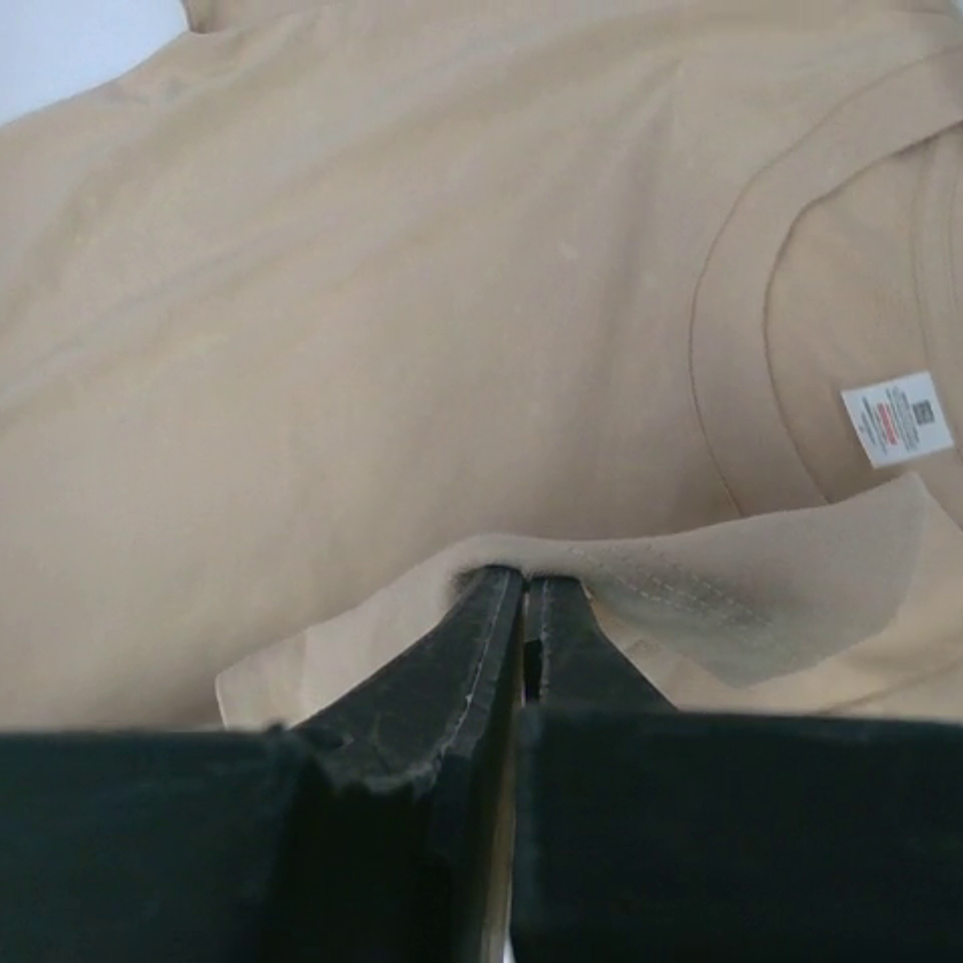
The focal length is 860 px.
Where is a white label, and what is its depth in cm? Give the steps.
Location: (895, 412)
Endpoints: (858, 431), (939, 407)
Size in the image = sqrt((939 - 858)^2 + (431 - 407)^2) = 84 px
True size: about 2.5 cm
Distance from the camera = focal length * true size / size in the image = 860 * 2.5 / 84 = 25.6 cm
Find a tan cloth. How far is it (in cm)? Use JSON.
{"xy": [309, 315], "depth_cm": 32.9}
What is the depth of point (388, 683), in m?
0.090
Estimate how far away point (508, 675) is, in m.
0.095
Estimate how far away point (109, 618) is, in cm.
34.4
